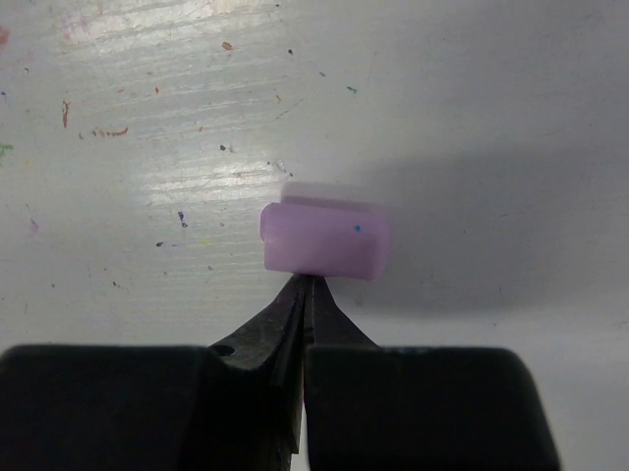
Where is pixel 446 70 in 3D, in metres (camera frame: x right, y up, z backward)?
(0.037, 0.048, -0.113)

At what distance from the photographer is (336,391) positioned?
0.032m

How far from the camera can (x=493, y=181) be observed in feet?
0.414

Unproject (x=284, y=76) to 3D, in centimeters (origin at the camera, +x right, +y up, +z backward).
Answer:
(-1.2, 4.8, -11.8)

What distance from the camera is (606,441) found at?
174 mm

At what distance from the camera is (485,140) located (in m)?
0.121

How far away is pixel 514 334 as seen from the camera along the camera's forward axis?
0.500 ft

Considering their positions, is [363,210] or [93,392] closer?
[93,392]

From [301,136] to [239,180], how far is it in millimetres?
27

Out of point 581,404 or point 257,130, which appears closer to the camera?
point 257,130

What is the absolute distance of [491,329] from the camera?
0.152 meters

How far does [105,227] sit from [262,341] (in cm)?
10.2

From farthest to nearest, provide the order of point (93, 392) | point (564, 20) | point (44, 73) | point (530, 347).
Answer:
point (530, 347), point (44, 73), point (564, 20), point (93, 392)

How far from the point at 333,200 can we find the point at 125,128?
0.075 meters

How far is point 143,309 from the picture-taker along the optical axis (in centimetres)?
16.6

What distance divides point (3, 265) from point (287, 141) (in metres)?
0.137

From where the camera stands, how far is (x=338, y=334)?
87mm

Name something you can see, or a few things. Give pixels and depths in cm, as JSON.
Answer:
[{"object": "table", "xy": [472, 118], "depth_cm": 11.8}]
